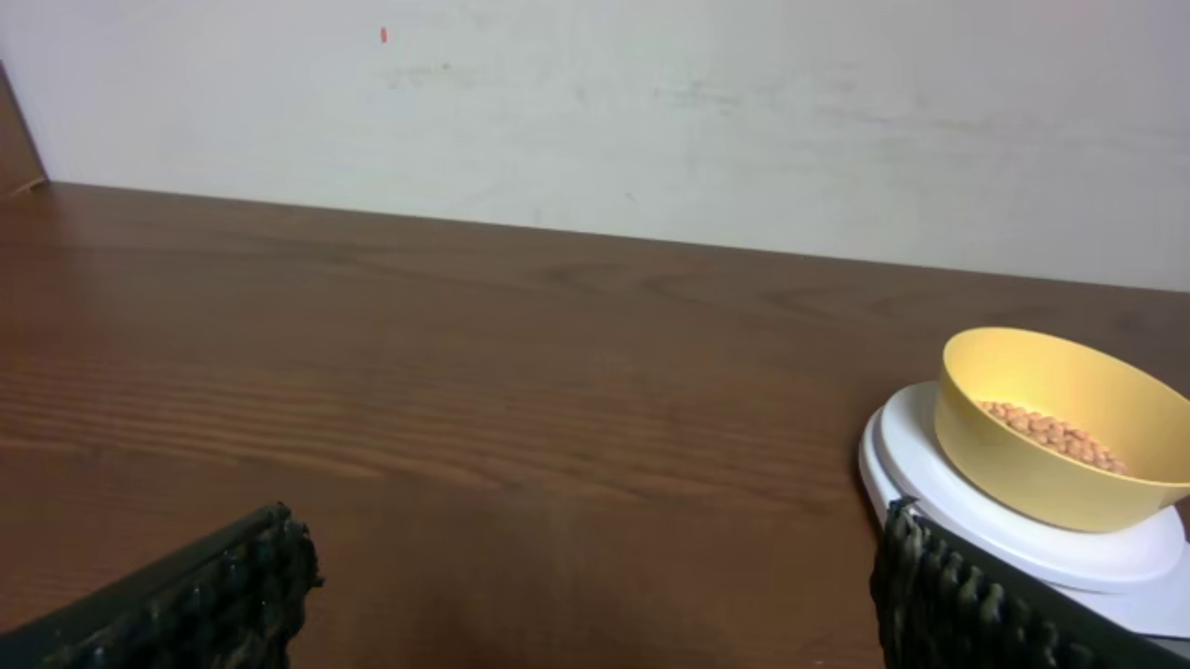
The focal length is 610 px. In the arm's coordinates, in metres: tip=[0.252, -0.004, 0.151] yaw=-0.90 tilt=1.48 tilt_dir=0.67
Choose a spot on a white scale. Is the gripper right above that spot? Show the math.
White scale: pixel (1118, 569)
Where the gripper would land: below the picture
Error right in the picture ≈ 0.239 m
Error up in the picture ≈ 0.109 m
Picture right, in the arm's axes = (cos(yaw), sin(yaw)) = (cos(-0.90), sin(-0.90)) = (0.622, -0.783)
Picture up, in the arm's axes = (-sin(yaw), cos(yaw)) = (0.783, 0.622)
Move = error right × picture right + error up × picture up = 0.239 × (0.622, -0.783) + 0.109 × (0.783, 0.622) = (0.234, -0.119) m
Goal = tip + move = (0.252, -0.004) + (0.234, -0.119) = (0.486, -0.123) m
Distance to move = √(0.234² + (-0.119)²) = 0.263 m
Lined up (within 0.02 m)? 0.263 ≥ 0.02, so no
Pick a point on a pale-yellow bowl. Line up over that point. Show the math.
Pale-yellow bowl: pixel (1034, 370)
Where the gripper would land: below the picture
Error right in the picture ≈ 0.255 m
Error up in the picture ≈ 0.217 m
Picture right, in the arm's axes = (cos(yaw), sin(yaw)) = (cos(-0.90), sin(-0.90)) = (0.622, -0.783)
Picture up, in the arm's axes = (-sin(yaw), cos(yaw)) = (0.783, 0.622)
Move = error right × picture right + error up × picture up = 0.255 × (0.622, -0.783) + 0.217 × (0.783, 0.622) = (0.329, -0.065) m
Goal = tip + move = (0.252, -0.004) + (0.329, -0.065) = (0.581, -0.069) m
Distance to move = √(0.329² + (-0.065)²) = 0.335 m
Already lined up (within 0.02 m)? 0.335 ≥ 0.02, so no
